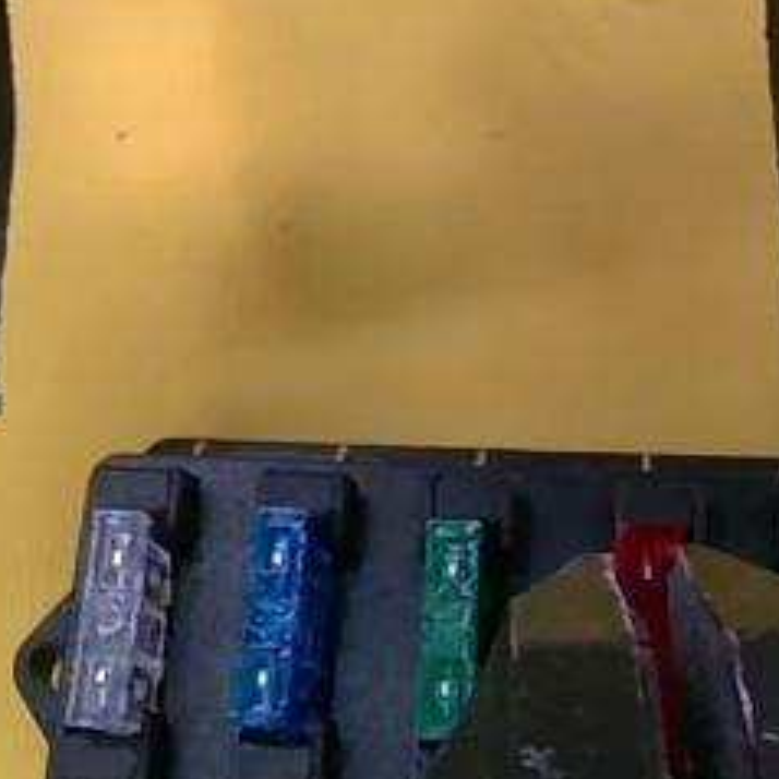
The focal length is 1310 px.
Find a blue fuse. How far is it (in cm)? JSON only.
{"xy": [279, 682], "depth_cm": 11.0}
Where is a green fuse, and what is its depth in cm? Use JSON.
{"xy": [453, 551], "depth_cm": 11.4}
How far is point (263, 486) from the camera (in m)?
0.119
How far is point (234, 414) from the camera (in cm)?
14.9
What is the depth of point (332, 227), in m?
0.159
